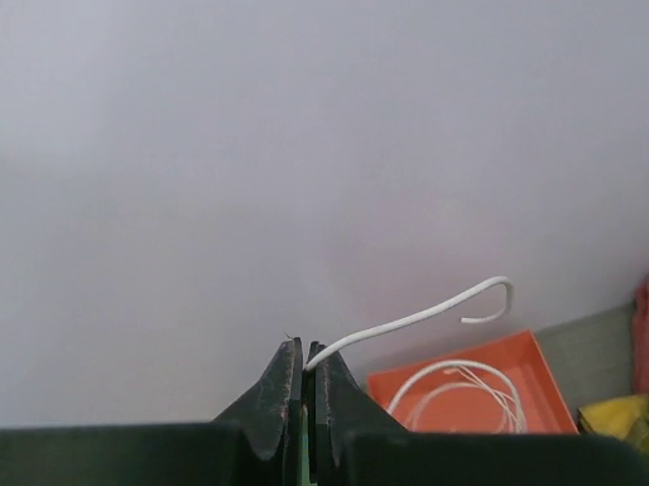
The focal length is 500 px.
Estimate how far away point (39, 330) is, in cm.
46.0
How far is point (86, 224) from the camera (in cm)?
38.2
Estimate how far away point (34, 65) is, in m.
0.294
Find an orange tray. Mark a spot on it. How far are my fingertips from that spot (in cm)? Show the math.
Where the fingertips would meet: pixel (312, 359), depth ~ 14.9 cm
Orange tray: pixel (541, 376), depth ~ 52.6 cm
Ahead = object depth - fingertip depth = 52.6 - 14.9 = 37.7 cm
Right of the fingertips ~ 23.7 cm
Down from the fingertips ~ 6.4 cm
Straight-line distance = sqrt(ahead**2 + right**2 + down**2) = sqrt(37.7**2 + 23.7**2 + 6.4**2) = 45.0 cm
